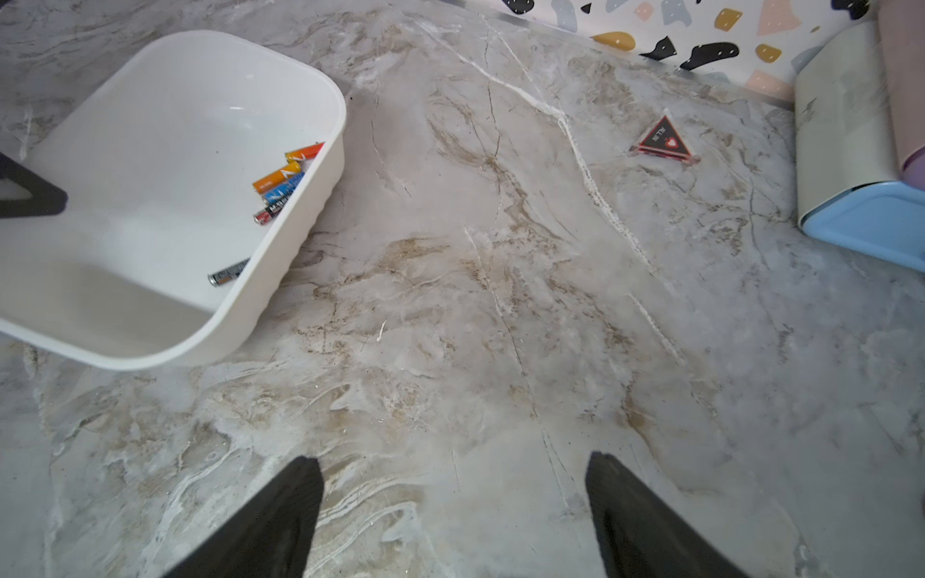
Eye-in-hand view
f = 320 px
what's the in-plane offset to the orange battery at pixel x=277, y=177 from the tool tip's line
You'd go 17.1 cm to the left and 3.7 cm up.
To get my fingers lined up with the worn reddish battery at pixel x=258, y=217, which way and how far do I move sideways?
Close to 18.4 cm to the left.
From the tips of the fingers, how far forward along the approach axis is the orange battery at pixel x=277, y=177?
25.4 cm or so.
Report the depth value at the worn reddish battery at pixel x=258, y=217.
It's 29.8 cm away.
